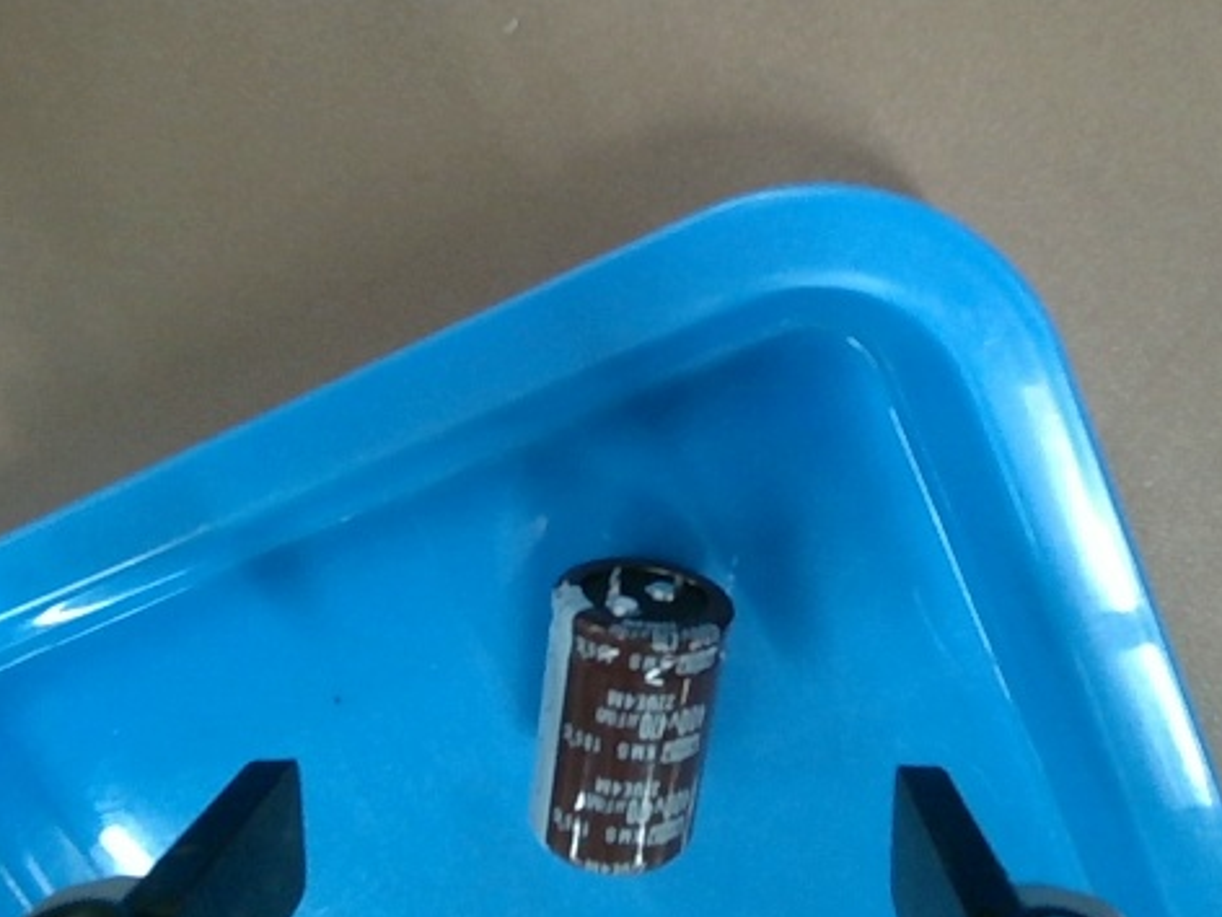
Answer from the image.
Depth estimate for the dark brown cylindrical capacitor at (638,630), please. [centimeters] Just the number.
15.7
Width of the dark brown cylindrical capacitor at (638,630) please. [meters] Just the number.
0.027
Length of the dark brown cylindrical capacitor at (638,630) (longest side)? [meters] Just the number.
0.052
